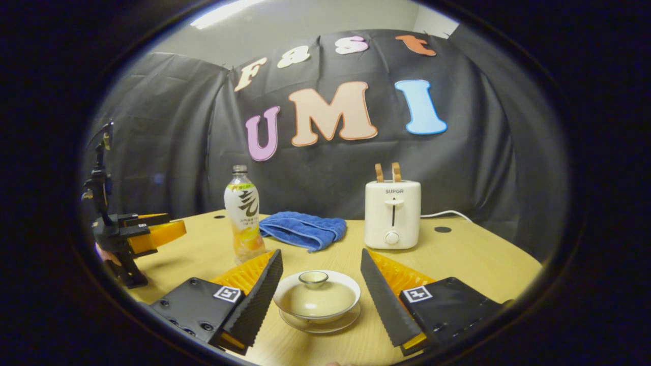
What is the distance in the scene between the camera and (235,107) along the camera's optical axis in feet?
2.97

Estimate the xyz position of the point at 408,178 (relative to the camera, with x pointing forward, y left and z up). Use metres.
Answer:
(0.597, -0.335, 0.039)

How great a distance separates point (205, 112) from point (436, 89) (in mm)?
1414

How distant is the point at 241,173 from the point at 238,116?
0.91 metres

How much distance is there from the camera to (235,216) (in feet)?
0.90

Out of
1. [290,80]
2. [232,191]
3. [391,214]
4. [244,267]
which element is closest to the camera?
[244,267]

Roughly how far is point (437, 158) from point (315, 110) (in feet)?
1.96

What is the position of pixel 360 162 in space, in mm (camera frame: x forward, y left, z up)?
(673, -148, 118)

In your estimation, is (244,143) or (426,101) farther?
(244,143)

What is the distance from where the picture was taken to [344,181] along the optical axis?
0.71 m

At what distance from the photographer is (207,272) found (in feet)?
0.73

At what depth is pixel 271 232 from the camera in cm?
44.5

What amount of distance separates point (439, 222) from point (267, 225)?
630mm

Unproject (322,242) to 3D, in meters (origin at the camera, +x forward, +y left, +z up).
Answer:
(0.392, 0.009, -0.161)

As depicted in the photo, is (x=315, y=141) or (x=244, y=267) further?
(x=315, y=141)

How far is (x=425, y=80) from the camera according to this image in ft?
1.62

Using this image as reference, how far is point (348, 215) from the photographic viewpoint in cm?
71.9

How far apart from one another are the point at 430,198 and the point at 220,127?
4.307 feet

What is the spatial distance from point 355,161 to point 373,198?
1.141 feet

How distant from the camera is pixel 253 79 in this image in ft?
2.78

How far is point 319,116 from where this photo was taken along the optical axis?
0.69 meters

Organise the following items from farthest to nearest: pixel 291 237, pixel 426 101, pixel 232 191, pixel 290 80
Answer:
pixel 290 80
pixel 426 101
pixel 291 237
pixel 232 191
